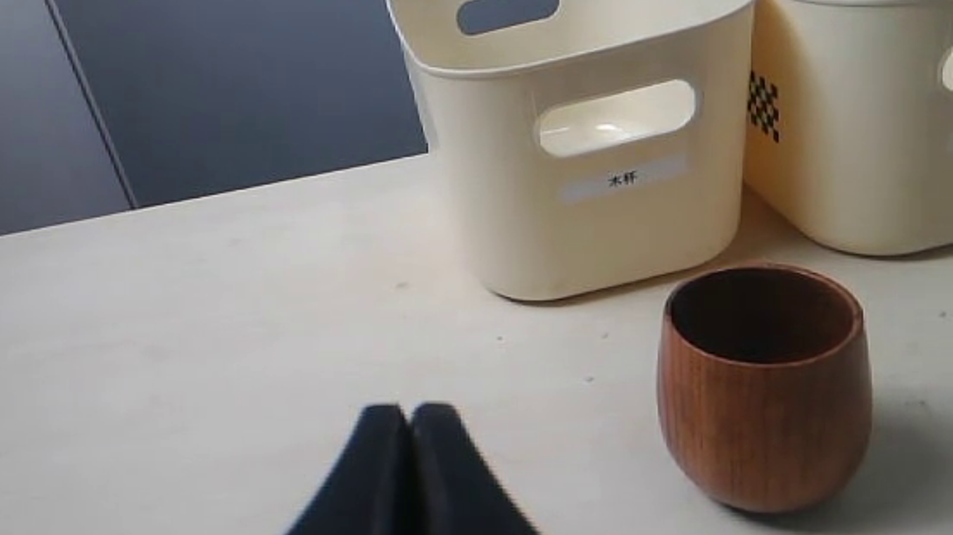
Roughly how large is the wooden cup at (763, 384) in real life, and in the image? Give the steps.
True span ≈ 9.9 cm
Opposite edges: (755, 267), (773, 513)
Span in the image = √((773 − 755)² + (513 − 267)²) = 247 px
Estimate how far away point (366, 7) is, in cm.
105.2
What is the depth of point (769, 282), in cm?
36.1
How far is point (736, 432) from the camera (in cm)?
31.7
